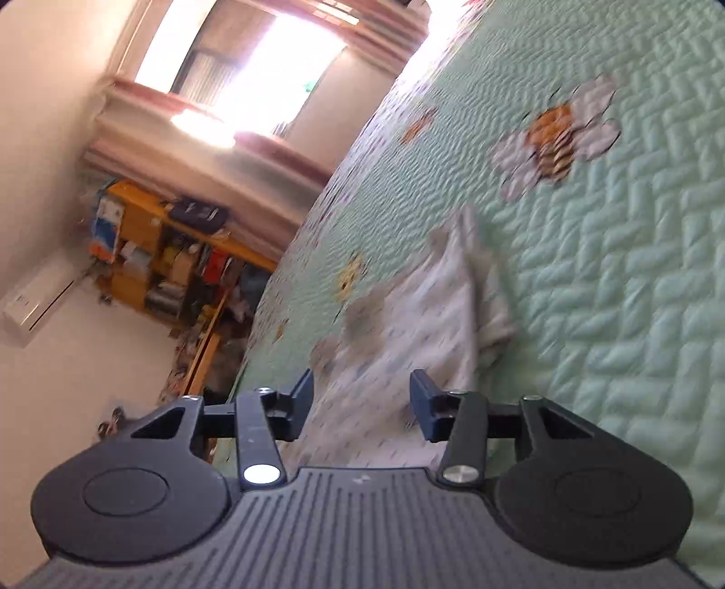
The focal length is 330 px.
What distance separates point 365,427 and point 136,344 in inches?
106.16

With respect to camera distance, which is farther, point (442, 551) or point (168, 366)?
point (168, 366)

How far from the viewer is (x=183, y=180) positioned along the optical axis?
7.159 ft

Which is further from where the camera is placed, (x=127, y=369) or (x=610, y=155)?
(x=127, y=369)

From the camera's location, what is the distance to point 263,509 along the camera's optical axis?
1.82 inches

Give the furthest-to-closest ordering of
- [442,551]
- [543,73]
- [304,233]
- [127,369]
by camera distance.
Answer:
[127,369]
[304,233]
[543,73]
[442,551]

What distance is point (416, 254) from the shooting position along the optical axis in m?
0.298

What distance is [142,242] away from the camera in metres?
2.142

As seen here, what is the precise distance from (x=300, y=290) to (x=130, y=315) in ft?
7.923

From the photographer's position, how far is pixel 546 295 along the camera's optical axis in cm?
15.3

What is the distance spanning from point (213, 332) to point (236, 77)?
2276mm

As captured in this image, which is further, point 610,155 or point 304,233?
point 304,233

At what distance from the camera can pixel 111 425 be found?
161.3 cm

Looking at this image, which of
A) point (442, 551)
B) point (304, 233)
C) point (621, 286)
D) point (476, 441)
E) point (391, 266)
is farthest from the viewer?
point (304, 233)

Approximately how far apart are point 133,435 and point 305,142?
8.036 ft

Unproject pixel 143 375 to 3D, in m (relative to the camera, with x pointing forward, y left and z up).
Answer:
(2.079, 1.624, -0.601)

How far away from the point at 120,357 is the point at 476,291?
2.685 m

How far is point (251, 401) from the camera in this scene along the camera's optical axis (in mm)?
89

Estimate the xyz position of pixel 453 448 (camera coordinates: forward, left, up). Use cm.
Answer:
(6.6, -1.9, -3.3)

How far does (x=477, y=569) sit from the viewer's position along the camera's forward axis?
3.3 cm

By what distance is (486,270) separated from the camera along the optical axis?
199mm

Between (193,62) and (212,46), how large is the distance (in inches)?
9.60

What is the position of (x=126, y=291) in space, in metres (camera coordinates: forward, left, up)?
(2.348, 1.988, 0.026)
